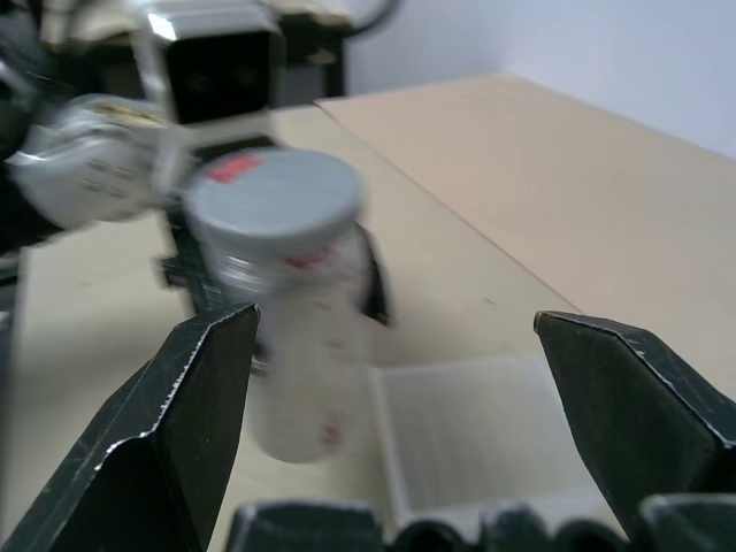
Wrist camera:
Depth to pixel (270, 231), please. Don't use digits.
eleven centimetres
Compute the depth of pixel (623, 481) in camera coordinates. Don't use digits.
seven centimetres
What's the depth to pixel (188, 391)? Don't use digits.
six centimetres
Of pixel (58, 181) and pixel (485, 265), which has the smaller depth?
pixel (58, 181)
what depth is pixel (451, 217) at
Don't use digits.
forty-eight centimetres
